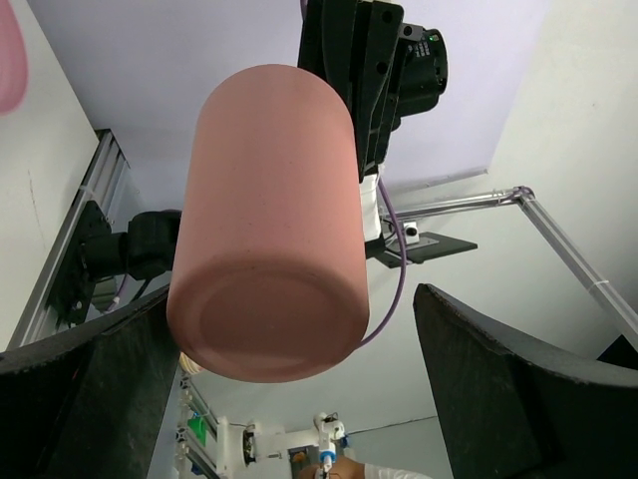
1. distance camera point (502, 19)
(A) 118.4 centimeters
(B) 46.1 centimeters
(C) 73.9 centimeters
(C) 73.9 centimeters
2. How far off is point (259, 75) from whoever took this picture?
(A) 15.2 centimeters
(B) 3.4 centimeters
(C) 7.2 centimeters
(A) 15.2 centimeters
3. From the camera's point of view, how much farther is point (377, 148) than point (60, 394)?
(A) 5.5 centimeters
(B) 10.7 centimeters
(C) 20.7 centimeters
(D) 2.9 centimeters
(C) 20.7 centimeters
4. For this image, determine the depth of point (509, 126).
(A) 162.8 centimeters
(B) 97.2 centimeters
(B) 97.2 centimeters
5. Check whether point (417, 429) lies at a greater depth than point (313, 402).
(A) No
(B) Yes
(B) Yes
